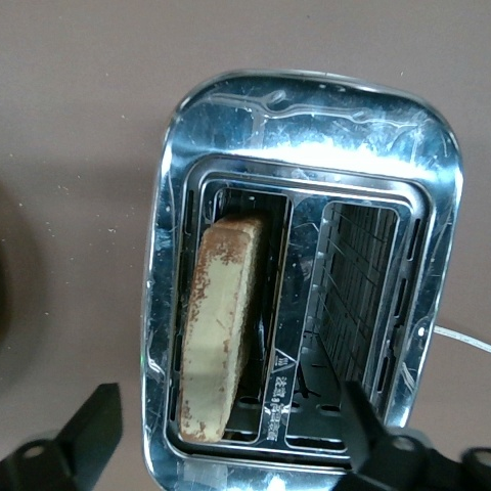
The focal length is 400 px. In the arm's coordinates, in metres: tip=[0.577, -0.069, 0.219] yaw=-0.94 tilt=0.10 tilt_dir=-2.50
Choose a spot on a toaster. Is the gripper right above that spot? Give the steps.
Toaster: at (349, 161)
Going straight down, the gripper lands at: (231, 391)
Offset right in the image ≈ 0.054 m
Offset up in the image ≈ 0.093 m
Image right, in the arm's axes = (cos(yaw), sin(yaw)) = (cos(-0.94), sin(-0.94)) = (0.590, -0.808)
Image up, in the arm's axes = (-sin(yaw), cos(yaw)) = (0.808, 0.590)
Move = offset right × image right + offset up × image up = 0.054 × (0.590, -0.808) + 0.093 × (0.808, 0.590) = (0.107, 0.011) m
Goal = tip + move = (0.577, -0.069) + (0.107, 0.011) = (0.684, -0.058) m
Distance to move = √(0.107² + 0.011²) = 0.108 m
Lined up (within 0.02 m)? 0.108 ≥ 0.02, so no
